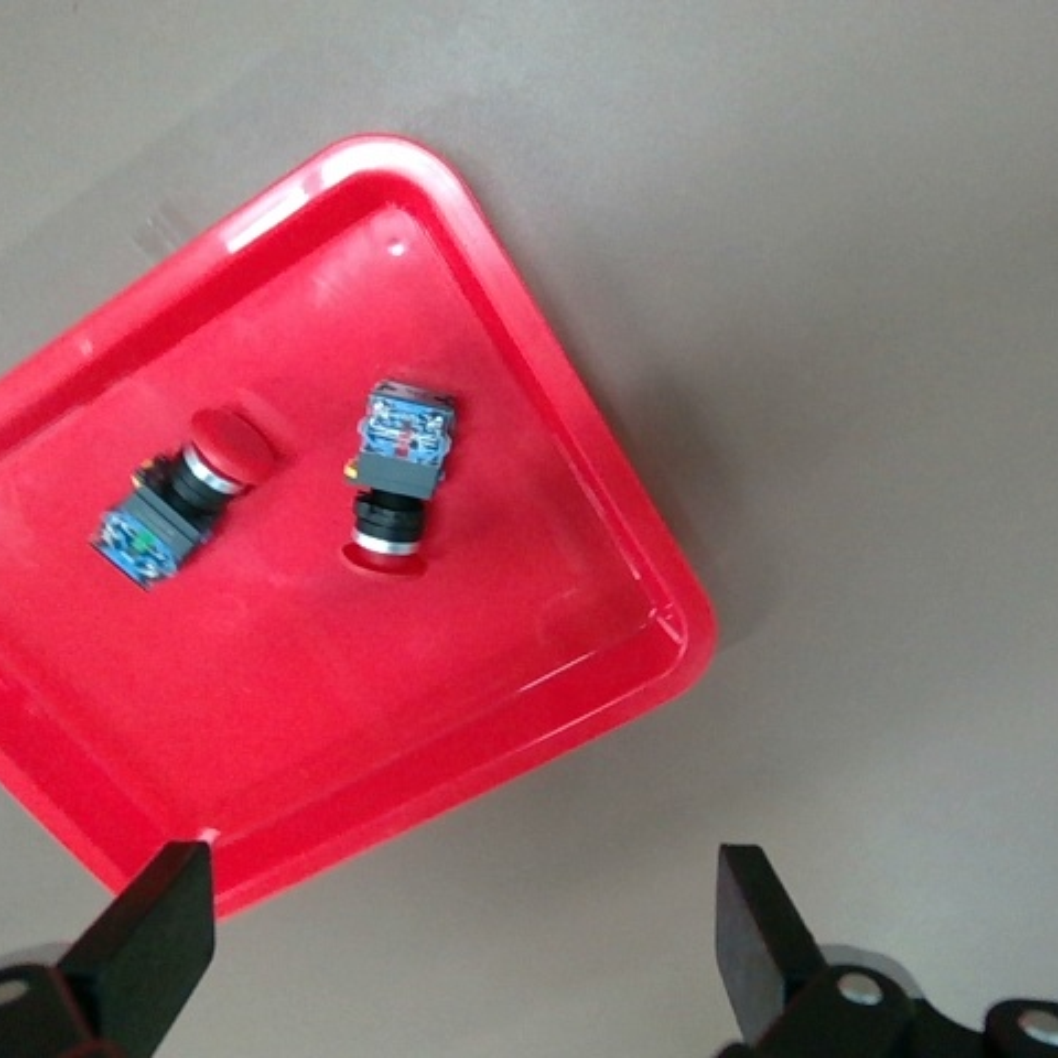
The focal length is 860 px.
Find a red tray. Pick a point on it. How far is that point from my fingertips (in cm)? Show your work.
Where the fingertips would meet: pixel (469, 861), depth ≈ 16.4 cm
Red tray: pixel (287, 704), depth ≈ 41.6 cm
Forward = object depth − fingertip depth = 41.6 − 16.4 = 25.2 cm
Right of the fingertips ≈ -10.4 cm
Down from the fingertips ≈ 1.9 cm
Total distance = √(forward² + right² + down²) = √(25.2² + (-10.4)² + 1.9²) = 27.3 cm
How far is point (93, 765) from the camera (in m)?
0.428
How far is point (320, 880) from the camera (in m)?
0.459
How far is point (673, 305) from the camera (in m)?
0.348
